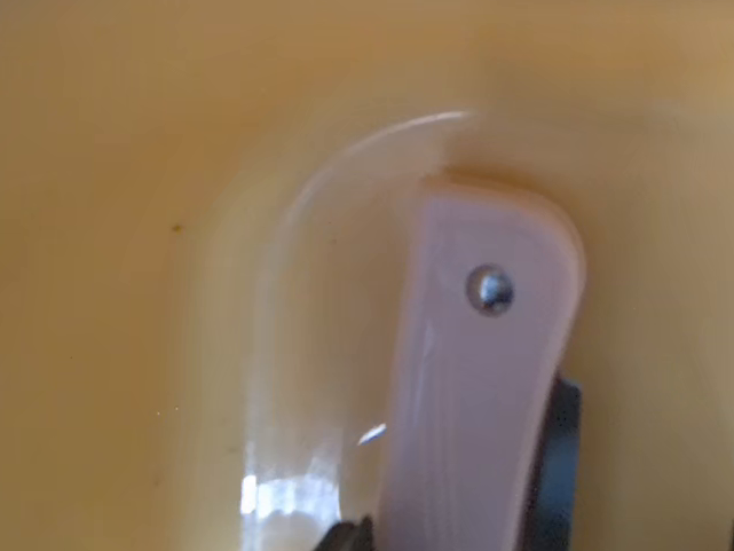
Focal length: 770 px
how far away is the spot at (172, 466) from the camera in this shot
[m] Just the number. 0.110
For this image, determine the depth of the spot at (437, 134). [m] Just the number. 0.092
Estimate depth: the spot at (415, 314). [m] Just the number. 0.091
Tell me how far into the scene the spot at (638, 250) sits, measured from the camera. [m] Just the number. 0.087
What's the distance to the spot at (557, 489) from the camera position? [m] Just the number. 0.094
Report the depth value at the spot at (539, 294). [m] Just the number. 0.086
What's the range from the camera to the spot at (720, 225)? [m] Just the number. 0.083
